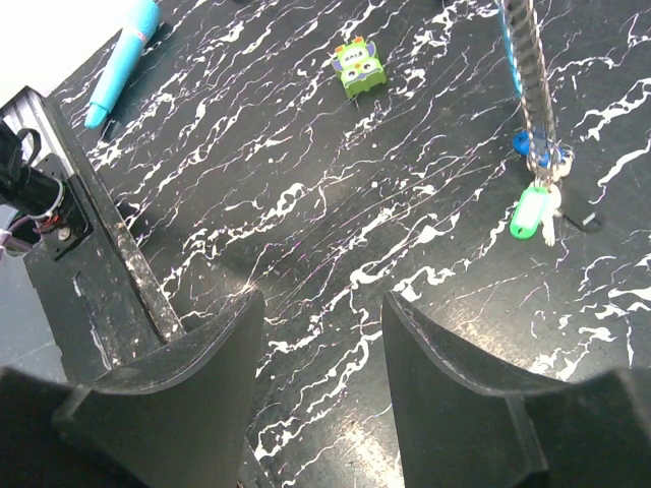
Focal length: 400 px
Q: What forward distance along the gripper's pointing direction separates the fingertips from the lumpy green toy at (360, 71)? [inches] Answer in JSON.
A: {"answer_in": 14.6}
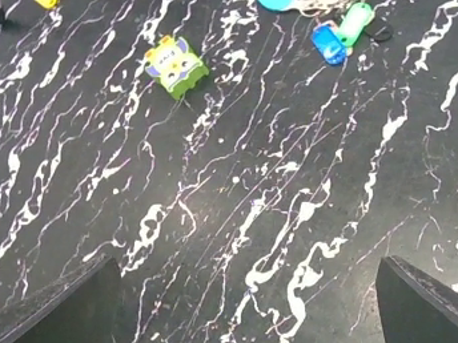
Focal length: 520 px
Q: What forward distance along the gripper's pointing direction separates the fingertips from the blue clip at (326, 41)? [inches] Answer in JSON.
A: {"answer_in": 15.2}
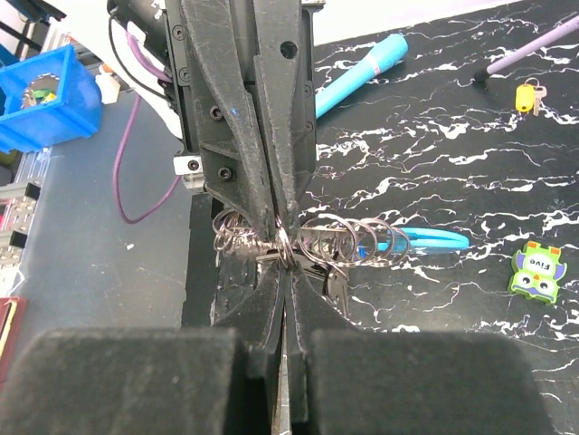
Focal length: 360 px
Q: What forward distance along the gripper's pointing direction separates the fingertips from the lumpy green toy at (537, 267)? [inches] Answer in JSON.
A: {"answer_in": 6.2}
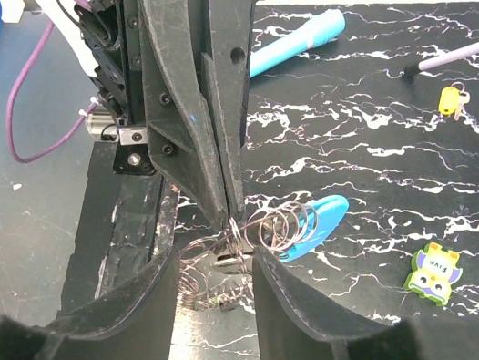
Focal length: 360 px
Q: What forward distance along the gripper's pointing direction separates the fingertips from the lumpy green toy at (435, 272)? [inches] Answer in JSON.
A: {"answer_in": 5.8}
